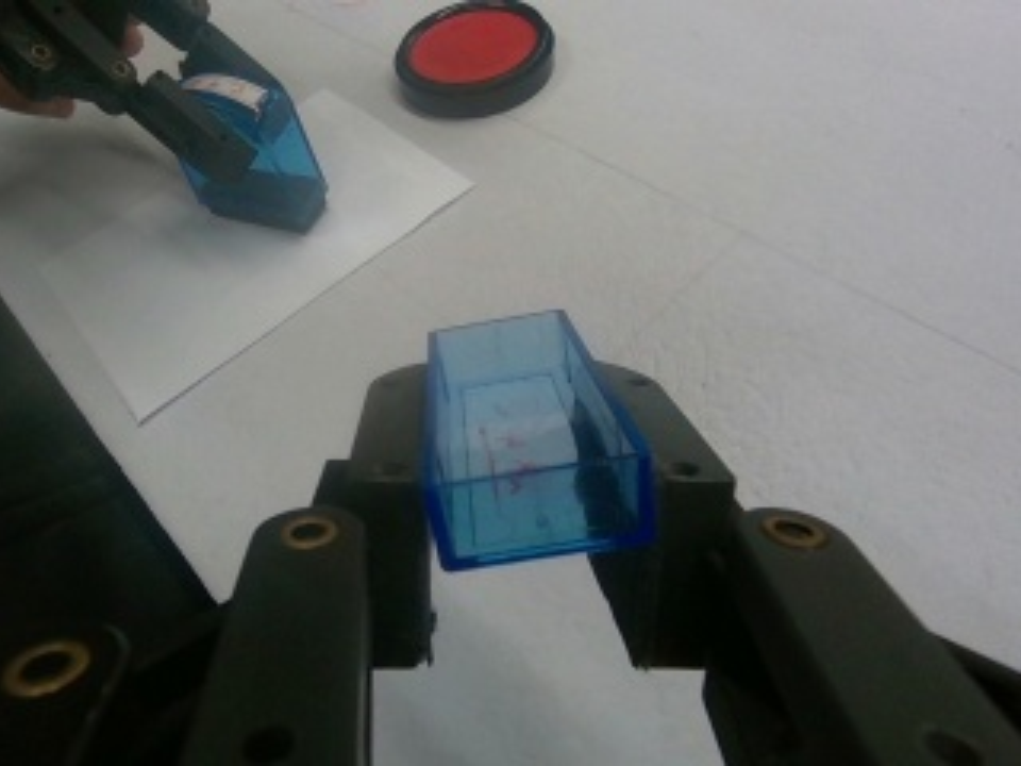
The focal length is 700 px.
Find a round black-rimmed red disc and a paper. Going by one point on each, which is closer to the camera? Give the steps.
Round black-rimmed red disc: pixel (476, 52), depth: about 29.4 cm
Paper: pixel (180, 282), depth: about 26.4 cm
Compare the depths: 26.4 < 29.4
Answer: paper
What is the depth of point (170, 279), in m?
0.27
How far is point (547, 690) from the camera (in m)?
0.17
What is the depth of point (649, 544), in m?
0.08
